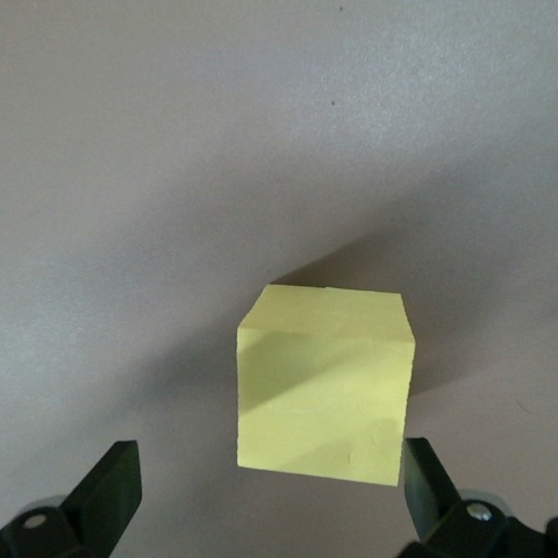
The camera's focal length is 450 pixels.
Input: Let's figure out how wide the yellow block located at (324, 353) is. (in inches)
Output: 2.4
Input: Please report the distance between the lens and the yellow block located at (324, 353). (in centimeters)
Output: 16.3
